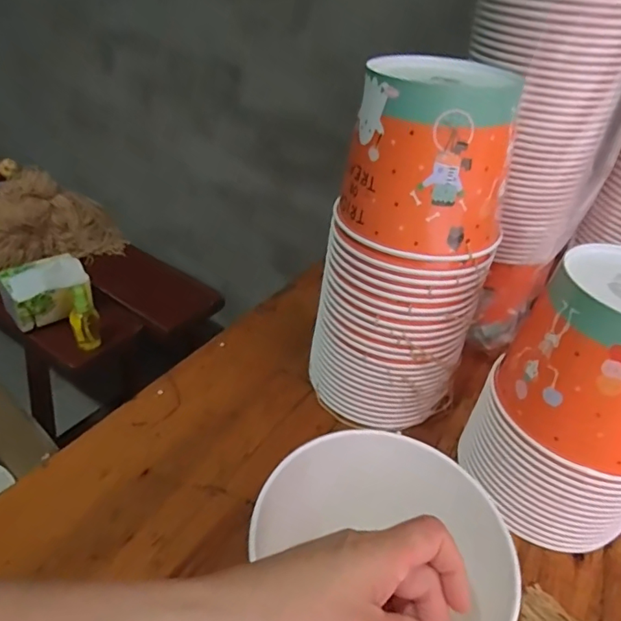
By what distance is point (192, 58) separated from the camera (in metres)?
0.976

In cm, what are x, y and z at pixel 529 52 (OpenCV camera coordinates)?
(21.0, -24.7, 48.3)

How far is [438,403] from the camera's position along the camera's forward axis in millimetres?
566

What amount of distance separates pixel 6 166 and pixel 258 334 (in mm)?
936

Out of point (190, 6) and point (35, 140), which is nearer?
point (190, 6)

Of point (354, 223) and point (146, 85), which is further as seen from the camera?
point (146, 85)

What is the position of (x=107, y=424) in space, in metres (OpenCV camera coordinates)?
(-0.211, 0.118, 0.524)

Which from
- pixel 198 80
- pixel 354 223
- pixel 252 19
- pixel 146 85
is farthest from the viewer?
pixel 146 85

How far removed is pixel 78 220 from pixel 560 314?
3.307ft

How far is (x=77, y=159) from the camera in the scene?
49.41 inches

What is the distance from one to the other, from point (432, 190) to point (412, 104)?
6.7 centimetres

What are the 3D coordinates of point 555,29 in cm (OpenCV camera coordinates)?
(23.0, -26.3, 47.2)

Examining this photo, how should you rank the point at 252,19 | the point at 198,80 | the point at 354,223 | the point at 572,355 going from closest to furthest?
the point at 572,355
the point at 354,223
the point at 252,19
the point at 198,80

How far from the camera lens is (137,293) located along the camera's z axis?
3.412ft

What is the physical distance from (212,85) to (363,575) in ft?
3.133

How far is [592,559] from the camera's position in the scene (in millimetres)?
460

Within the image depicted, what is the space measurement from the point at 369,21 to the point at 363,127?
57.2 cm

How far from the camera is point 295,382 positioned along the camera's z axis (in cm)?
60.7

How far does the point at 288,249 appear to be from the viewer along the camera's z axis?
3.607 ft

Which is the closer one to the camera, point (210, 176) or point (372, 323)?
point (372, 323)

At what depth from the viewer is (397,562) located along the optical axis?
244 mm

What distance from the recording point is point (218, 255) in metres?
1.115

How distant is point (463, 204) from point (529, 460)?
0.230 meters
